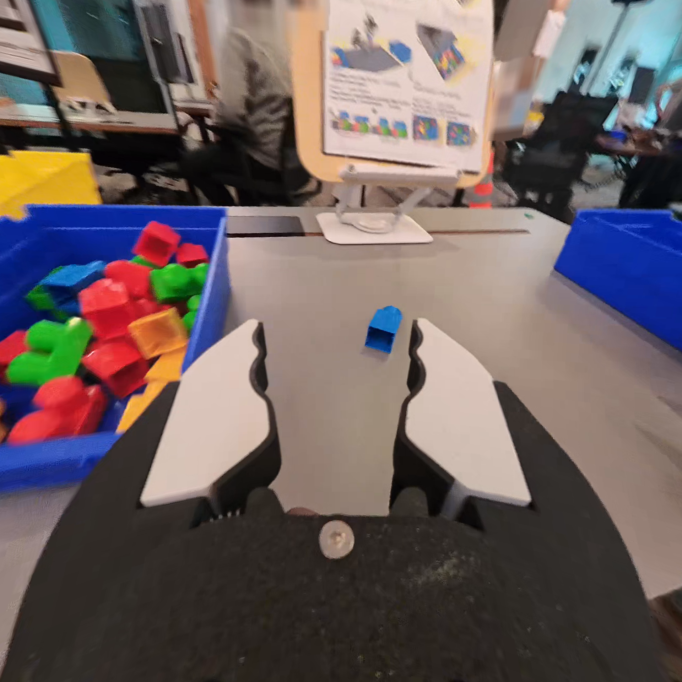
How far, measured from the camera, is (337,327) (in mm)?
360

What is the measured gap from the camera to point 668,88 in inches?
152.10

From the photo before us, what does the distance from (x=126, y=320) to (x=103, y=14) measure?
6397mm

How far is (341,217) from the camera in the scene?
614mm

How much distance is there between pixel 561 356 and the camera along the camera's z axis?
352 millimetres

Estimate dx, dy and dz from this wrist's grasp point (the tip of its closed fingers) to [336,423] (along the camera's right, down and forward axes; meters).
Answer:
(-0.003, 0.084, 0.115)

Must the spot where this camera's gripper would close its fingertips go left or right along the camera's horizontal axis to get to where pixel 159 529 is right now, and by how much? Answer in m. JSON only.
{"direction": "left", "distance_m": 0.033}

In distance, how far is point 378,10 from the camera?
1.388ft

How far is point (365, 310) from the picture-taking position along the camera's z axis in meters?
0.40

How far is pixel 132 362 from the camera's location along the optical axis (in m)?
0.25

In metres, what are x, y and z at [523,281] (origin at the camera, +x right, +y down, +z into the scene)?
(0.316, -0.104, 0.495)

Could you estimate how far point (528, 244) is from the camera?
0.62 metres

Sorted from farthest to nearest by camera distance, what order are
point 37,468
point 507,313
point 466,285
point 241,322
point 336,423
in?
point 466,285 > point 507,313 > point 241,322 > point 336,423 > point 37,468

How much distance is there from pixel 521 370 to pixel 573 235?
0.33 m

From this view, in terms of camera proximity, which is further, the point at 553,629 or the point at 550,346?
the point at 550,346

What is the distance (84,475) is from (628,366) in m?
0.54

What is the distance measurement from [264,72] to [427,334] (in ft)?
5.39

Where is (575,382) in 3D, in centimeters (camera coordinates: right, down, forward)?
(26.4, 4.6, 32.1)

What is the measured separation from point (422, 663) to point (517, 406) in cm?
6.3

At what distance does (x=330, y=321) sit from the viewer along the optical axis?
0.37 metres

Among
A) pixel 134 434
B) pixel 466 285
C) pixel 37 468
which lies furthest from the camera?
pixel 466 285

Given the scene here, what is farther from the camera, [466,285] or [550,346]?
[466,285]

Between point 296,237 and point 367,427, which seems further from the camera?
point 296,237

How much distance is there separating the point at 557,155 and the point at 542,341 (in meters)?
2.88

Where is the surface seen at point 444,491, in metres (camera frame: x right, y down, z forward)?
(0.023, 0.034, 0.064)

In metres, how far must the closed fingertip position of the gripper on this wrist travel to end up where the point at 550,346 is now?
0.35

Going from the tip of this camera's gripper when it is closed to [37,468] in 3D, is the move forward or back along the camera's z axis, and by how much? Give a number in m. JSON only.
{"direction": "forward", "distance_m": 0.024}
